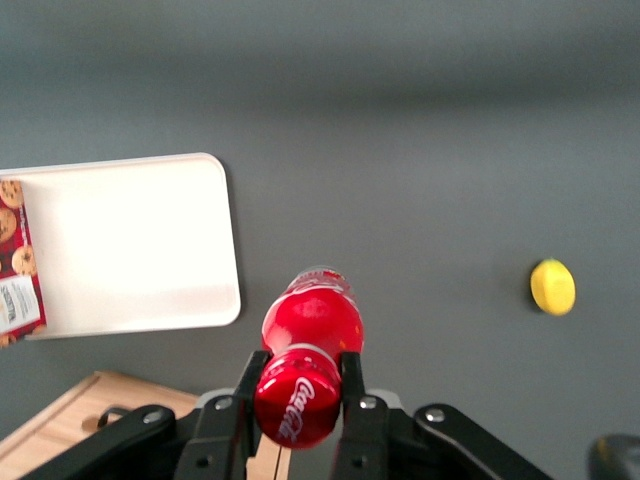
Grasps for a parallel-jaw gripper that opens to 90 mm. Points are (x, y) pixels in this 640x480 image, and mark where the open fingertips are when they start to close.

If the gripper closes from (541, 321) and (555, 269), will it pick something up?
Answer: No

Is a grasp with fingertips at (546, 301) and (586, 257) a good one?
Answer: No

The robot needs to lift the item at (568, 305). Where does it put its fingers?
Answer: [[543, 312], [555, 257]]

